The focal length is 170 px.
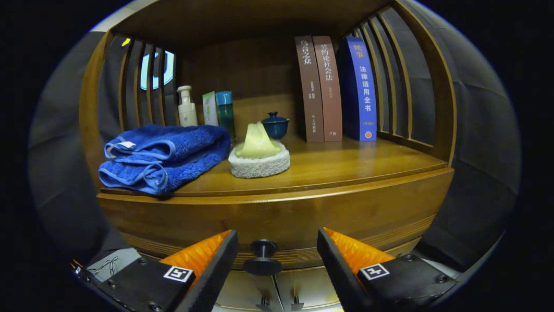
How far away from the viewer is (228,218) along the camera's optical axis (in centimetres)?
14.1

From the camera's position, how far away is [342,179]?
155 mm

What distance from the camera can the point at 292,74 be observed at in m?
0.441

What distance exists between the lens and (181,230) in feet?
0.475

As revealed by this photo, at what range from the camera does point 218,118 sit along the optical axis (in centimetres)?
38.2

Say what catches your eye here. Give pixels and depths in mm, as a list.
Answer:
- desk [357,164]: 192 mm
- folded blue towel [163,156]: 164 mm
- small teal lidded cup [274,124]: 361 mm

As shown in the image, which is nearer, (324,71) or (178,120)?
(324,71)

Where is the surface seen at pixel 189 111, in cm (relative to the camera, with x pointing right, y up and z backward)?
(-20.8, 12.6, -36.0)

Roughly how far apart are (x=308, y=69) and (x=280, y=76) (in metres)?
0.186

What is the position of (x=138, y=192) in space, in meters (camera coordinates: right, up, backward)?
(-0.165, -0.046, -0.149)

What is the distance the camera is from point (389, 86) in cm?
25.9

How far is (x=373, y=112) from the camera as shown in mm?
289

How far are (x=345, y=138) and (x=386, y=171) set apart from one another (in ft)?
0.631

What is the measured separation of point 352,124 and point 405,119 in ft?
0.389

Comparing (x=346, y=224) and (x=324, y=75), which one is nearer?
(x=346, y=224)

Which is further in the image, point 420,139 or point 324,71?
point 324,71

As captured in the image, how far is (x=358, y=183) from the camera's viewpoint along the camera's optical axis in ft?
0.493

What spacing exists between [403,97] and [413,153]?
12.5cm
